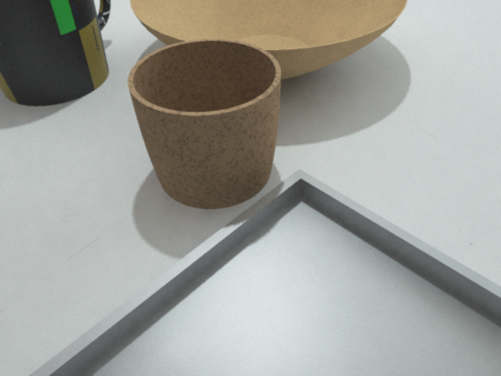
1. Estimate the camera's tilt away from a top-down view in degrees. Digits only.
46
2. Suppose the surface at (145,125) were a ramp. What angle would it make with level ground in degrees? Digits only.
88
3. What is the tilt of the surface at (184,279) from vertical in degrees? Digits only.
0
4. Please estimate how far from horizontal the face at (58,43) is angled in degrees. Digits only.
87
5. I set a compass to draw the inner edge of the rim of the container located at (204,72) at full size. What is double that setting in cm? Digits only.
7.7
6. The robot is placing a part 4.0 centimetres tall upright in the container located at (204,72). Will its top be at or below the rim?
yes
